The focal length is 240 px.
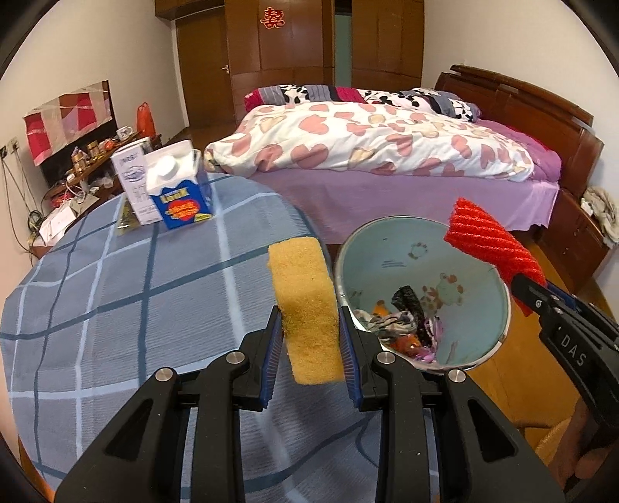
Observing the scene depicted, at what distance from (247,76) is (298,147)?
2.749 m

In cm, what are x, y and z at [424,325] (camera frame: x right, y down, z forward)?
(19.3, 12.0, 35.8)

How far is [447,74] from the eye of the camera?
1803 millimetres

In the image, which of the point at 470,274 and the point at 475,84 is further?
the point at 475,84

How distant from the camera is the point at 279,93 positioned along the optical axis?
51.48 inches

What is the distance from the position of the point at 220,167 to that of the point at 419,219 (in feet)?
2.081

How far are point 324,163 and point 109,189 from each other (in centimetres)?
134.9

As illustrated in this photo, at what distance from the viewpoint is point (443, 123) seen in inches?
39.18

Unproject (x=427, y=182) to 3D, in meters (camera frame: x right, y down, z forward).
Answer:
(0.427, -0.261, 0.769)

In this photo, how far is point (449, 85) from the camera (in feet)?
5.964

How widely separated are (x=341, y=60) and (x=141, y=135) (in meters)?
2.487

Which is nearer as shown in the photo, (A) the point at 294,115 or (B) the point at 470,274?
(B) the point at 470,274

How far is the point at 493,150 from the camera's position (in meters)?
0.730

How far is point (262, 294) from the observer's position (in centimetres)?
21.4

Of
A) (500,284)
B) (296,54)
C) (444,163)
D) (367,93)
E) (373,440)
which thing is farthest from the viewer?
(296,54)

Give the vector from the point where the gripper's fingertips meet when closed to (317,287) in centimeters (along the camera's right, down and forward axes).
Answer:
(0.4, -1.9, -1.6)

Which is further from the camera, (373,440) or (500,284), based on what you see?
(500,284)

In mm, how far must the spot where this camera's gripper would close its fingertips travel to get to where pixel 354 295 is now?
251

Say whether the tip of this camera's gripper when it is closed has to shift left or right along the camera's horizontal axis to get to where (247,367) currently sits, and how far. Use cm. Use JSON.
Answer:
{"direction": "left", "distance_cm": 2.1}

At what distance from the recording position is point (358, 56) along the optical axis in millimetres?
2348

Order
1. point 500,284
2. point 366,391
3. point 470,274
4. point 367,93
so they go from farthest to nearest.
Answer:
point 367,93 > point 470,274 > point 500,284 > point 366,391

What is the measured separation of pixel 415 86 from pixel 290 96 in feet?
8.547

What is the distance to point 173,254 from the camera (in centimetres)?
26.6

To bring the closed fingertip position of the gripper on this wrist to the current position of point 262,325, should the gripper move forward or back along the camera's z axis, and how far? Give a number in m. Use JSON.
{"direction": "forward", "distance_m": 0.058}

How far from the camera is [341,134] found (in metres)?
0.691

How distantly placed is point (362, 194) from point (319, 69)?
2754 mm

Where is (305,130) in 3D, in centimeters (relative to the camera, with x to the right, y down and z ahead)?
(-1.6, -39.8, 69.8)
